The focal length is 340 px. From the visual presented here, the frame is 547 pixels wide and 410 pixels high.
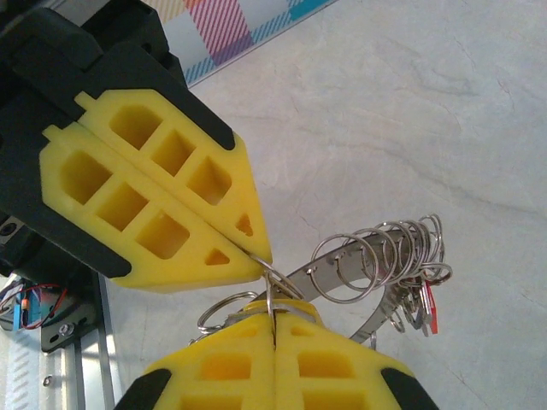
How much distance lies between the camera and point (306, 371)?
0.071 metres

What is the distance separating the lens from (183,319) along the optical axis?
32.8 cm

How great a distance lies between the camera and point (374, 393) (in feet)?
0.182

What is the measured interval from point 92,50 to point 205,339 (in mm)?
75

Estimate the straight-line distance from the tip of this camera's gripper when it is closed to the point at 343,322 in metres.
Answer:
0.206

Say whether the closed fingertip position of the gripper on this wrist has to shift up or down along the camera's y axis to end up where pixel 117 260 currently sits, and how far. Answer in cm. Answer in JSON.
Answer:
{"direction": "up", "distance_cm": 2.2}

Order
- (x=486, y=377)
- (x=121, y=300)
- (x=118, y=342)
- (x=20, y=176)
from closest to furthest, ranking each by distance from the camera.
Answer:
(x=20, y=176)
(x=486, y=377)
(x=118, y=342)
(x=121, y=300)

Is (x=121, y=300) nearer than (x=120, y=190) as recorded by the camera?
No

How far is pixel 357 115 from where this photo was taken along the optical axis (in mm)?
405

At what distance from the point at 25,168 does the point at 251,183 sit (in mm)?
54

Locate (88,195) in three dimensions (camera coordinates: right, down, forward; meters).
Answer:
(-0.046, -0.003, 0.085)

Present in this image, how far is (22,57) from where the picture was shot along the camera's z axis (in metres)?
0.078

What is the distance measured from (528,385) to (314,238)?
0.190 metres

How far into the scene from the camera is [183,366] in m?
0.065

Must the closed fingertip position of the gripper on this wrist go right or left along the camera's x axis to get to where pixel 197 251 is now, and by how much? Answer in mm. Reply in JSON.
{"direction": "left", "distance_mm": 20}

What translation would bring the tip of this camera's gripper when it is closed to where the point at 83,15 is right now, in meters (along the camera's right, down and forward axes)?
(-0.057, -0.091, 0.005)

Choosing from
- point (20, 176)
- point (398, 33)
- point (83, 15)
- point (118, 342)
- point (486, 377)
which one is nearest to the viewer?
point (20, 176)

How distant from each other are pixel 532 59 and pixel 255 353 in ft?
1.519

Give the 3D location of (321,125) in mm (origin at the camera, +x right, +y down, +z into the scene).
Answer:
(65, -101, 416)

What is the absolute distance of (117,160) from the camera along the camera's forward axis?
0.083 meters

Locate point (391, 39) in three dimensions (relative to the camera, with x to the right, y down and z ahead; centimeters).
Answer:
(17.0, -23.4, 46.7)

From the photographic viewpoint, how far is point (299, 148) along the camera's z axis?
0.406 m

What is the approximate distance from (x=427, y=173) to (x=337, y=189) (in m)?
0.090

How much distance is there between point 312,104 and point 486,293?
0.296 metres

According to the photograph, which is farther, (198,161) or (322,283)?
(322,283)

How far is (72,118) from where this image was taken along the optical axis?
8.1 cm

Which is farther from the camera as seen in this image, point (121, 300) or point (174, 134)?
point (121, 300)
